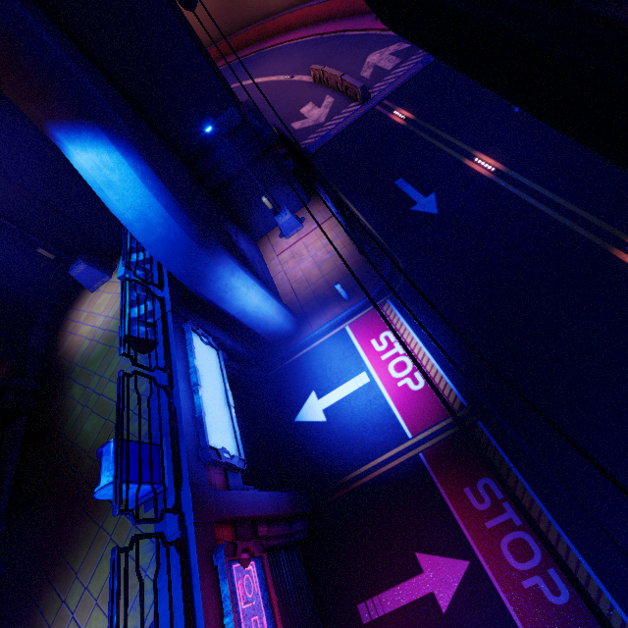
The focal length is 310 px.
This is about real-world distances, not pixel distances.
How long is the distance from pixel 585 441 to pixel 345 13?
3168cm

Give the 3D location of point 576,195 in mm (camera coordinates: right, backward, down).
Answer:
(8294, -9922, -3736)

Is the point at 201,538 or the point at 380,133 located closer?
the point at 201,538

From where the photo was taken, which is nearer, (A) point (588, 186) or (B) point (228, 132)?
(A) point (588, 186)

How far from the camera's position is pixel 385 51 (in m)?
19.6

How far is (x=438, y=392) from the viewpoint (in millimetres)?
2057

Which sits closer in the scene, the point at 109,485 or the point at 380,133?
the point at 109,485

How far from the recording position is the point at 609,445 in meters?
6.98

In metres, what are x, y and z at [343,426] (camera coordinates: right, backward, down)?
(0.94, -9.89, 3.54)

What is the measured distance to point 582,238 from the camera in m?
9.24

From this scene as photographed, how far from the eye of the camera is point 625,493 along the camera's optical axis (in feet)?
4.83

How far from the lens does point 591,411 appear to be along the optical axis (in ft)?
24.2

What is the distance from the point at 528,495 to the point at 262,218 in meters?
14.2

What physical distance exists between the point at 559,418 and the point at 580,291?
11.7ft

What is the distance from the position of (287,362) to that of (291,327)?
4.49 feet

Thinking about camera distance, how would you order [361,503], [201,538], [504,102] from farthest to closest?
[504,102], [361,503], [201,538]

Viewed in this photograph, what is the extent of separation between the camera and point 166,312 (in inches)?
337

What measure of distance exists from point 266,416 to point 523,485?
25.4 feet

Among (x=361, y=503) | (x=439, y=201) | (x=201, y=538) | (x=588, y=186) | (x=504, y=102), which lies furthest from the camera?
(x=504, y=102)

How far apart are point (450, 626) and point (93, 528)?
7982 millimetres

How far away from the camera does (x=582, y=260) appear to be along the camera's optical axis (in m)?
8.98

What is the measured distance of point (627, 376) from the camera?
7383 millimetres

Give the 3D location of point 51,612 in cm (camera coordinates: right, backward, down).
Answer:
(-519, -621, 591)
